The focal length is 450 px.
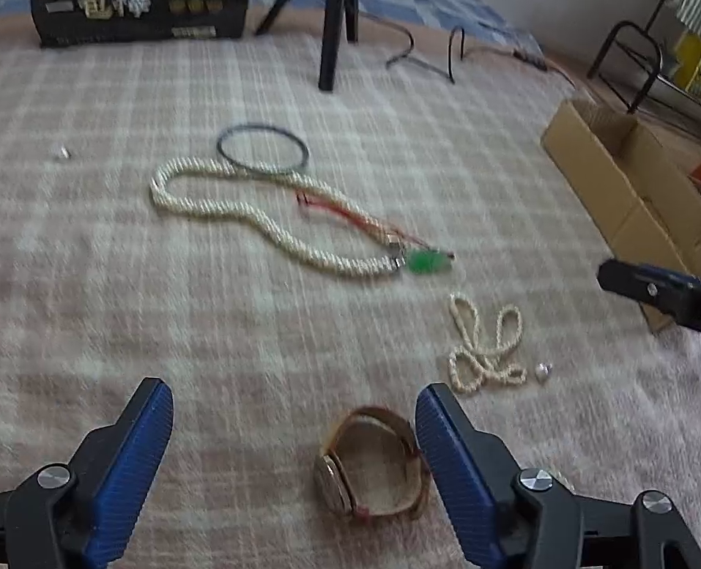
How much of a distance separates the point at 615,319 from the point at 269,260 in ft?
0.950

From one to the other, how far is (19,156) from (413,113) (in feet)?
1.172

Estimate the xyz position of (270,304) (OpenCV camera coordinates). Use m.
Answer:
(-0.046, 0.011, 0.257)

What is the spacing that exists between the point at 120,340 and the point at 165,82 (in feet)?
0.852

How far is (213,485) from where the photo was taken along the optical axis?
0.193 meters

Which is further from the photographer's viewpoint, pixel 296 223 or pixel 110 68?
pixel 110 68

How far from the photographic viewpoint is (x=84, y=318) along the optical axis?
21.6 cm

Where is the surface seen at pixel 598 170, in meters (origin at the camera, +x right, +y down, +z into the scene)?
(0.247, -0.107, 0.388)

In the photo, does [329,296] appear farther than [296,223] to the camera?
No

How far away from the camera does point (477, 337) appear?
0.286m

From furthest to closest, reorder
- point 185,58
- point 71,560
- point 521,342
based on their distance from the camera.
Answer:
1. point 185,58
2. point 521,342
3. point 71,560

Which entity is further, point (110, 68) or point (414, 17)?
point (414, 17)

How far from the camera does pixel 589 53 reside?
1.906m

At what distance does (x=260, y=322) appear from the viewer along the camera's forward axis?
0.248m

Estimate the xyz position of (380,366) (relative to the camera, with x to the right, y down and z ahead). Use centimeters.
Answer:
(1.8, 4.6, 25.4)

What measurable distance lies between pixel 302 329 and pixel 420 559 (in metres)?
0.143

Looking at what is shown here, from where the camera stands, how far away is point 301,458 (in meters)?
0.213

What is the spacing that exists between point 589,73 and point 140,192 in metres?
2.193

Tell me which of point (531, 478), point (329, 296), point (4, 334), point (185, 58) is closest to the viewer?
point (531, 478)

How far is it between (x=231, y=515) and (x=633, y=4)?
2637mm

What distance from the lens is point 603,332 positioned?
12.79 inches

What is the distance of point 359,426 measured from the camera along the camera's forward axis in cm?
23.1

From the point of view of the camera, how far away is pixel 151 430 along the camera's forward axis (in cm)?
9.6
